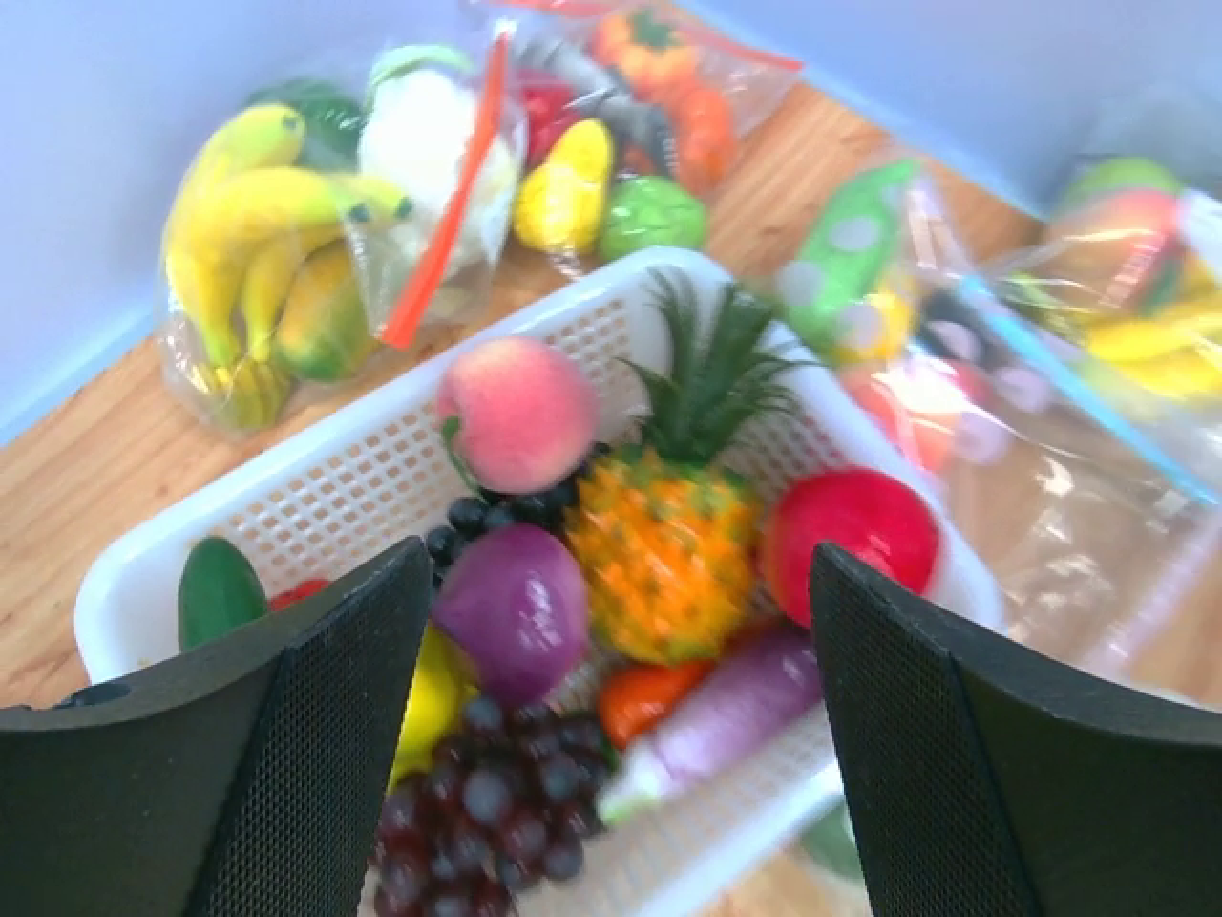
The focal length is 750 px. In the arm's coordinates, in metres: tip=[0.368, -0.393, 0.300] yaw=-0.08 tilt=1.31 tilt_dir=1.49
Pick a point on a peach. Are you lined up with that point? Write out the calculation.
Peach: at (524, 402)
Spot straight below the gripper: (621, 714)
Error right in the picture ≈ -0.044 m
Error up in the picture ≈ 0.120 m
Picture right, in the arm's axes = (cos(yaw), sin(yaw)) = (cos(-0.08), sin(-0.08)) = (0.997, -0.080)
Picture up, in the arm's axes = (-sin(yaw), cos(yaw)) = (0.080, 0.997)
Move = error right * picture right + error up * picture up = -0.044 * (0.997, -0.080) + 0.120 * (0.080, 0.997) = (-0.034, 0.123) m
Goal = tip + move = (0.368, -0.393) + (-0.034, 0.123) = (0.334, -0.270) m
Length of the move = sqrt((-0.034)^2 + 0.123^2) = 0.128 m
Lined up (within 0.02 m)? 0.128 >= 0.02, so no
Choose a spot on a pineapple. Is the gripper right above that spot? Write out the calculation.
Pineapple: at (663, 520)
Spot straight below the gripper: (621, 714)
Error right in the picture ≈ 0.018 m
Error up in the picture ≈ 0.076 m
Picture right, in the arm's axes = (cos(yaw), sin(yaw)) = (cos(-0.08), sin(-0.08)) = (0.997, -0.080)
Picture up, in the arm's axes = (-sin(yaw), cos(yaw)) = (0.080, 0.997)
Move = error right * picture right + error up * picture up = 0.018 * (0.997, -0.080) + 0.076 * (0.080, 0.997) = (0.024, 0.074) m
Goal = tip + move = (0.368, -0.393) + (0.024, 0.074) = (0.392, -0.319) m
Length of the move = sqrt(0.024^2 + 0.074^2) = 0.078 m
Lined up (within 0.02 m)? 0.078 >= 0.02, so no
